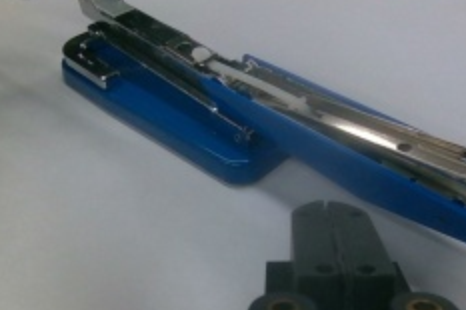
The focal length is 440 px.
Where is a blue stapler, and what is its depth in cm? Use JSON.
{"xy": [239, 115], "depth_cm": 16.4}
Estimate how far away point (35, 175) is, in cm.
17.6
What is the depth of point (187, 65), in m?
0.176
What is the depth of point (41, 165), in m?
0.180
